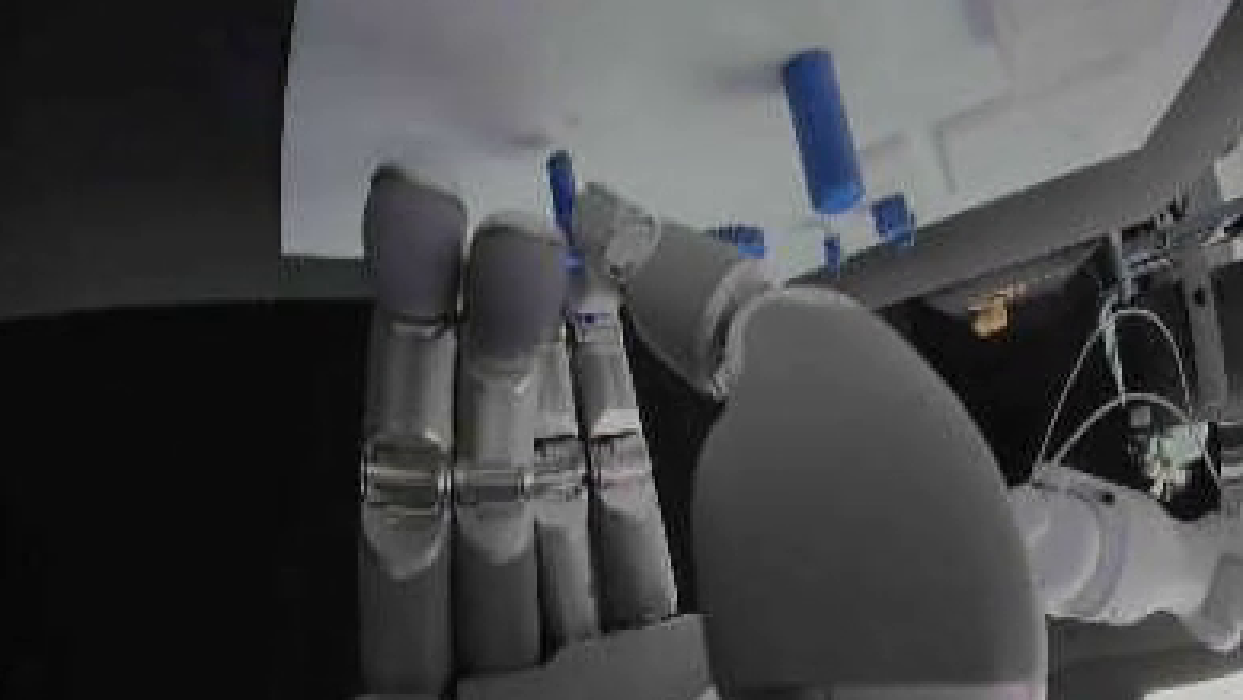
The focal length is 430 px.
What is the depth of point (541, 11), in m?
0.085
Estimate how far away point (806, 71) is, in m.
0.109
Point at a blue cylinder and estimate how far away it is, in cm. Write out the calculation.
Pixel: (832, 180)
Edge pixels: (804, 52), (840, 208)
Apparent size = √((840 − 804)² + (208 − 52)²) = 160 px
Actual size ≈ 4.0 cm
Depth = focal length × actual size / apparent size = 430 × 4.0 / 160 = 10.8 cm
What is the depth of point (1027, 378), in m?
2.193
